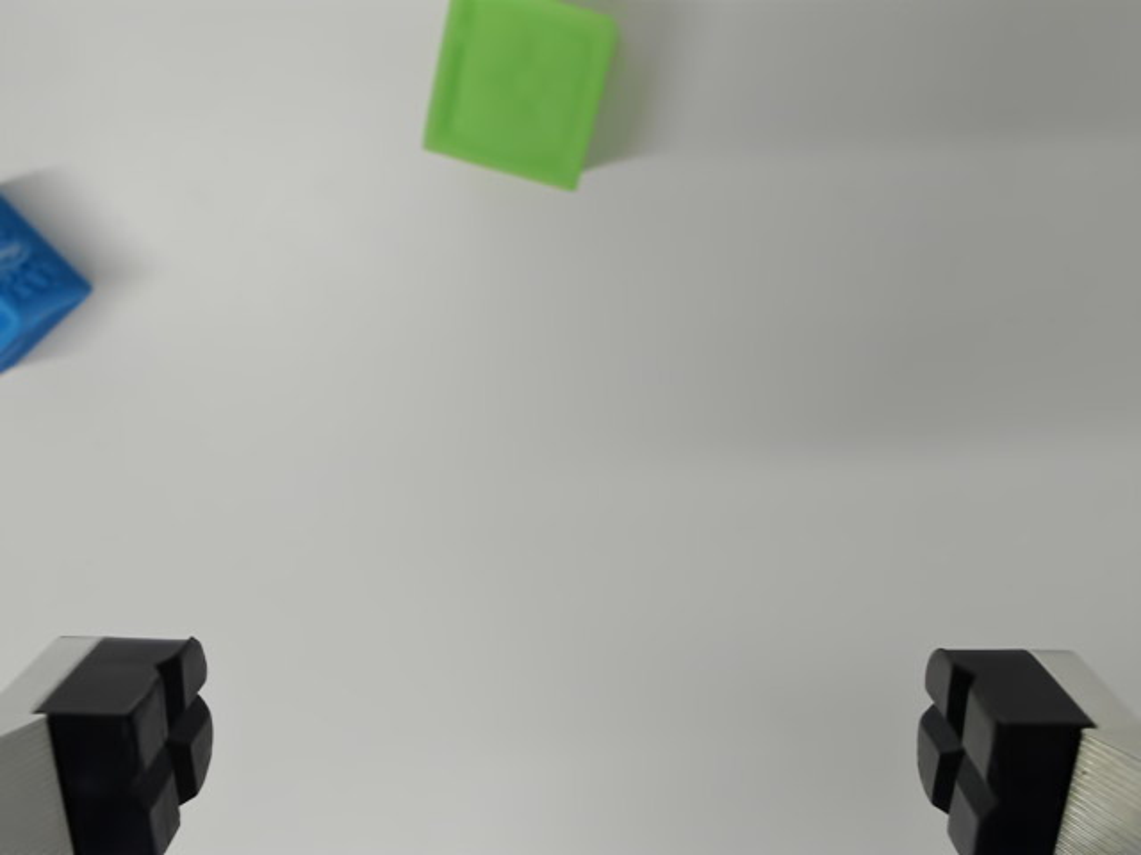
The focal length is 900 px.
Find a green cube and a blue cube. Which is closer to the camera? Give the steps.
Green cube: pixel (525, 63), depth ~ 28.8 cm
Blue cube: pixel (41, 285), depth ~ 34.0 cm
Comparison: 28.8 < 34.0
Answer: green cube
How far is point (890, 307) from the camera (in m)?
0.370
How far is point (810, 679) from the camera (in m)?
0.436
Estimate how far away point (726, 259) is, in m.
0.362
